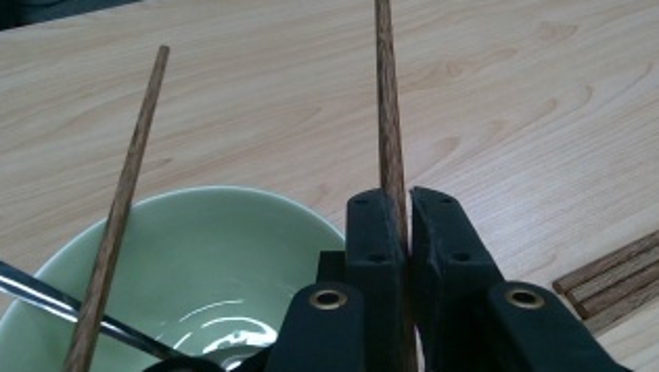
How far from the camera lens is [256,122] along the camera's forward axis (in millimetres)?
295

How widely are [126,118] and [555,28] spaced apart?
0.329 m

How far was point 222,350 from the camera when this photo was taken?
194 millimetres

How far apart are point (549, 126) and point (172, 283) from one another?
247 mm

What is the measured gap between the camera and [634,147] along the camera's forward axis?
0.923 ft

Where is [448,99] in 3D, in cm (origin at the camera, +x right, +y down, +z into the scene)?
(8.2, -5.9, 30.9)

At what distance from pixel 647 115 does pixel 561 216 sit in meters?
0.119

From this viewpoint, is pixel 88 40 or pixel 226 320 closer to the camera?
pixel 226 320

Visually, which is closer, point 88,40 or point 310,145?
point 310,145

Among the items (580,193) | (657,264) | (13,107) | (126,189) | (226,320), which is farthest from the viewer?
(13,107)

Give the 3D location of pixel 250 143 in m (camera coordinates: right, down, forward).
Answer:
(-0.048, -0.026, 0.284)

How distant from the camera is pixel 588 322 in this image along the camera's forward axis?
20.5cm

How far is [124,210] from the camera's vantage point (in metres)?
0.164

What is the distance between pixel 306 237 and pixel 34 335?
0.309 feet

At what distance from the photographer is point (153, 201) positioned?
17.0cm

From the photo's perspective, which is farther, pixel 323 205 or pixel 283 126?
pixel 283 126

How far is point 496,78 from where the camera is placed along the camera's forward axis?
322 mm

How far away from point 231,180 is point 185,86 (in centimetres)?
9.1

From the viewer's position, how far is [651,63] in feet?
1.095

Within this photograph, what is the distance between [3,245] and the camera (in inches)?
9.44

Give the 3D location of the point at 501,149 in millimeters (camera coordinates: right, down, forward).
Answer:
(108, -23, 280)

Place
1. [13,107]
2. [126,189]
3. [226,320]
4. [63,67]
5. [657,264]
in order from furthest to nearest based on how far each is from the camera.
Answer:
[63,67] → [13,107] → [657,264] → [226,320] → [126,189]

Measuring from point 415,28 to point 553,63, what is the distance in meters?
0.108
